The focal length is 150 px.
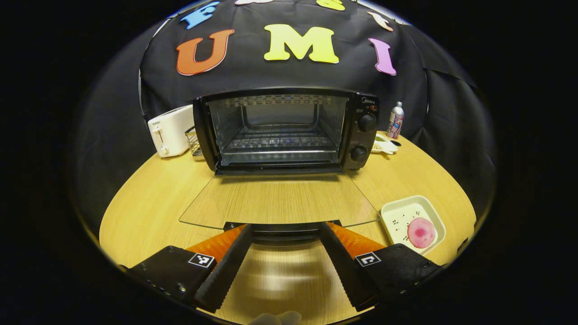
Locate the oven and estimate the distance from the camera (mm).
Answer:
[361,131], 227 mm

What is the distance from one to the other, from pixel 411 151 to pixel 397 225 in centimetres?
39.0

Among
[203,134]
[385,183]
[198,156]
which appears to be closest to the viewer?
[203,134]

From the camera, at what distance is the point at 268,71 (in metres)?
0.47

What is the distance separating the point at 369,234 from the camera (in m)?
0.17

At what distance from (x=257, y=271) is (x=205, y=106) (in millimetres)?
291

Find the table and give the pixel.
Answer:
(149, 203)

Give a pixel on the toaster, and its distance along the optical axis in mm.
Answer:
[169,131], 308 mm

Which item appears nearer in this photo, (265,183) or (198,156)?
(265,183)

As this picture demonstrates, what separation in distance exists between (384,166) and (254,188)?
32.3cm

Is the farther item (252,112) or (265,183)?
(252,112)

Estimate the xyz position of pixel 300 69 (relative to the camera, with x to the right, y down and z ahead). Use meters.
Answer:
(0.050, -0.458, 0.479)

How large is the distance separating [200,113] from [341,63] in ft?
2.08

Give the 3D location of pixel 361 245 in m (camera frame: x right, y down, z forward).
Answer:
(0.058, 0.072, 0.088)

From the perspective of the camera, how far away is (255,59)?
438 millimetres

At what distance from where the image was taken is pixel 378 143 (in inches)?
15.53

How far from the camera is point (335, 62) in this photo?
0.46 metres

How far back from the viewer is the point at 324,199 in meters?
0.24

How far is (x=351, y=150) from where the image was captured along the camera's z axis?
253 mm

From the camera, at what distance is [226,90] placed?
19.31 inches
